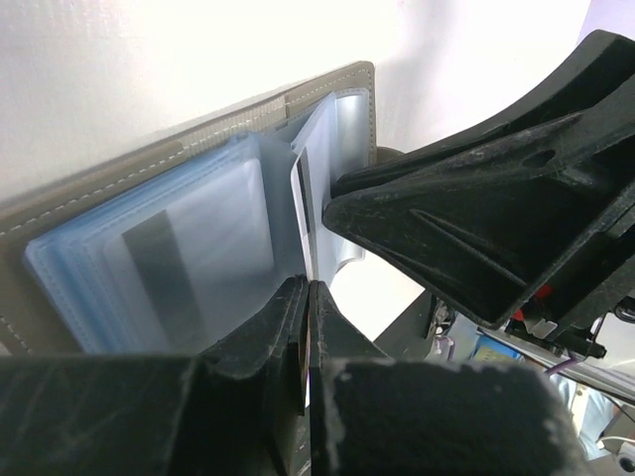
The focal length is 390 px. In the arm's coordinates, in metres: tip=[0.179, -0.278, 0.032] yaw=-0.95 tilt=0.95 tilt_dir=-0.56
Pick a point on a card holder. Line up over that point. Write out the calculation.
Card holder: at (157, 270)
Where the gripper would land: (263, 259)
Offset right in the picture ≈ -0.050 m
Offset up in the picture ≈ 0.030 m (as if seen from straight overhead; perspective puts the point's pixel below the landing spot)
Picture right, in the arm's axes = (cos(yaw), sin(yaw)) = (cos(-0.95), sin(-0.95)) = (0.582, -0.813)
Picture up, in the arm's axes = (-sin(yaw), cos(yaw)) = (0.813, 0.582)
Move = offset right * picture right + offset up * picture up = -0.050 * (0.582, -0.813) + 0.030 * (0.813, 0.582) = (-0.005, 0.058) m
New position = tip + move = (0.179, -0.278) + (-0.005, 0.058) = (0.174, -0.220) m
Distance to move = sqrt((-0.005)^2 + 0.058^2) = 0.058 m
Already lined up (within 0.02 m)? 0.058 >= 0.02, so no
